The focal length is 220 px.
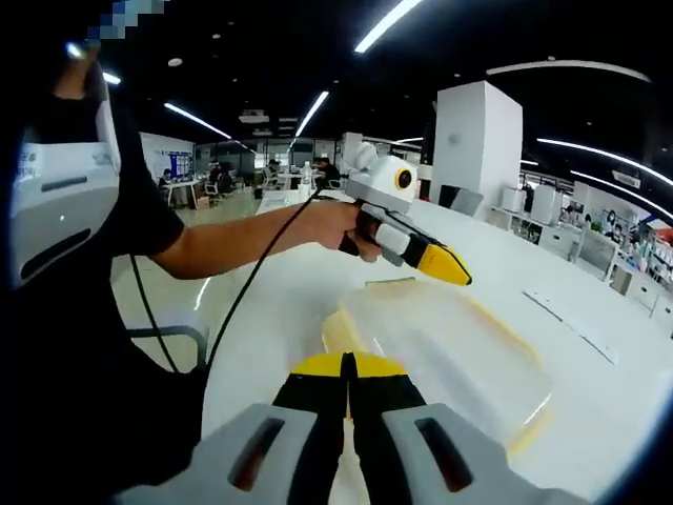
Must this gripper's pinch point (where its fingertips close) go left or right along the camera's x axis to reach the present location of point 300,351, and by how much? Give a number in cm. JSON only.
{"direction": "left", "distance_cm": 6.8}

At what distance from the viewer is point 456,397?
0.17 meters

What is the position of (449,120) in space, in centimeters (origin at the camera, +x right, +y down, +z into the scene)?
(160.8, -216.9, 280.3)

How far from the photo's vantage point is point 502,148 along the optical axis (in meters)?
2.40

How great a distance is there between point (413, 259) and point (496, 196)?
3.33m

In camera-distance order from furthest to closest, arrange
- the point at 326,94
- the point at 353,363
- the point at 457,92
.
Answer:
the point at 326,94
the point at 457,92
the point at 353,363

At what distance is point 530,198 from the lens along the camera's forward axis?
6.698 feet

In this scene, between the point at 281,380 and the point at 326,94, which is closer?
the point at 281,380

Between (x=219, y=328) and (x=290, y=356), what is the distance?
11.3 cm

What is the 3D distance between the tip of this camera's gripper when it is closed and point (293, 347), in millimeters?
148

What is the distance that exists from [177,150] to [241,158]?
84.38 inches

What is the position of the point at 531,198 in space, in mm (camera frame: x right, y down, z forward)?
(2297, -724, 2019)

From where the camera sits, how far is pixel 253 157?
5.57 m

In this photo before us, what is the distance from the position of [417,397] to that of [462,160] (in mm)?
3448

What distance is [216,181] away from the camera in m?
4.79

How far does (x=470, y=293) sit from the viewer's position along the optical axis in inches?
15.13

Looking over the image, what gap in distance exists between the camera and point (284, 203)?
110.4cm

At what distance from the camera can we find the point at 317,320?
0.969 feet

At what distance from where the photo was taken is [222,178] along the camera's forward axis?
4882 millimetres

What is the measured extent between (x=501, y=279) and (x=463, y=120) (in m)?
3.25

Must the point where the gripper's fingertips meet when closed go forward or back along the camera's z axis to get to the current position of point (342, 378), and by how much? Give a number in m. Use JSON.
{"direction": "back", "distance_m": 0.044}

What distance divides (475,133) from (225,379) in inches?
136.18

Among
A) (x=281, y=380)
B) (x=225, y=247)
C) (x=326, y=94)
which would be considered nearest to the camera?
(x=281, y=380)

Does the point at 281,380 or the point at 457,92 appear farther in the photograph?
the point at 457,92

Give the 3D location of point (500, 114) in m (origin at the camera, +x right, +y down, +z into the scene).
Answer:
(2.219, -2.085, 2.186)

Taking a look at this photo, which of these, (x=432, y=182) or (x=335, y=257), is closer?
(x=335, y=257)

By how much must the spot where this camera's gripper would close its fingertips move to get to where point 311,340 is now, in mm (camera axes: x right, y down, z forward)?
(-57, 49, 130)
